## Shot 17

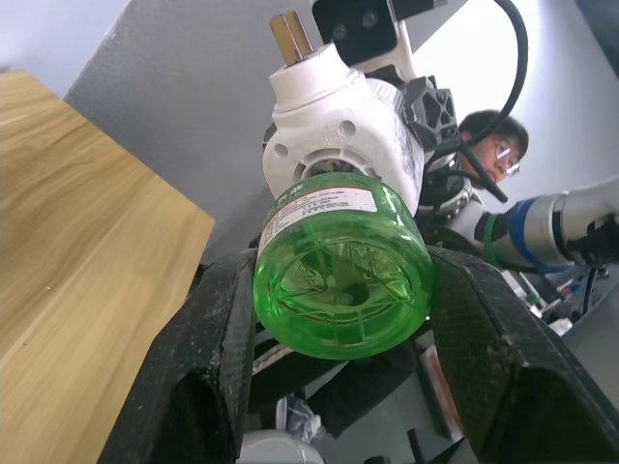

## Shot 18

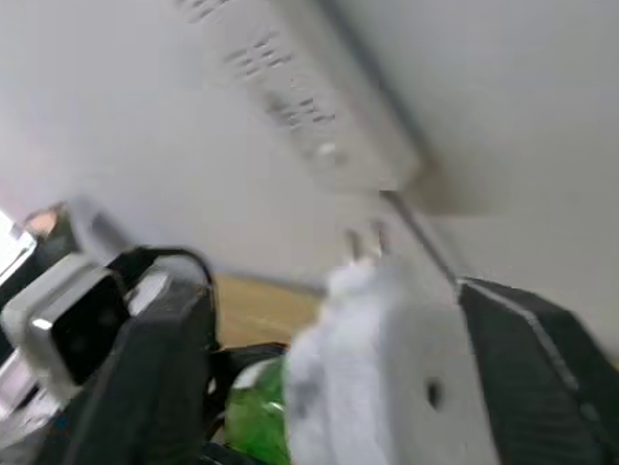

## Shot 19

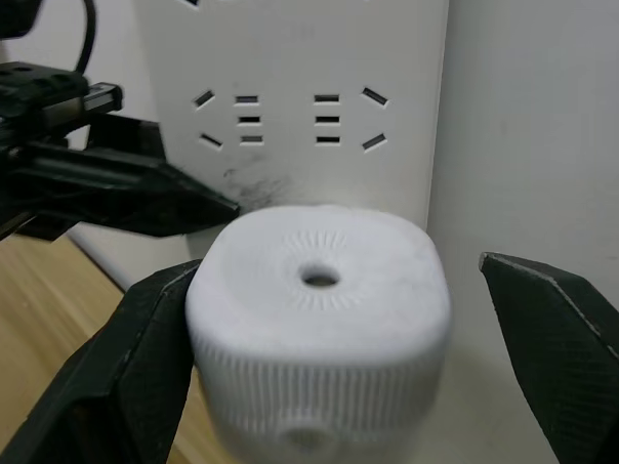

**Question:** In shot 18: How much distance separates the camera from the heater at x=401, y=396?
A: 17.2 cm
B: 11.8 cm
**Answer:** B

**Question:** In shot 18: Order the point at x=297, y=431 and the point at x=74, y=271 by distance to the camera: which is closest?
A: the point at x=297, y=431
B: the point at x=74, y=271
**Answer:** A

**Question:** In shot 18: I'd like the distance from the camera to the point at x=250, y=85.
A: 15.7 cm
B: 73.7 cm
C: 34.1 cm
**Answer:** C

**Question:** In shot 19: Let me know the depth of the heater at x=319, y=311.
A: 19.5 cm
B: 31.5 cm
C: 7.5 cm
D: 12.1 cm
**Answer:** C

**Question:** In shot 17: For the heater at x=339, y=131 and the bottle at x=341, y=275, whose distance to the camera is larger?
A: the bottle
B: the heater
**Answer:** B

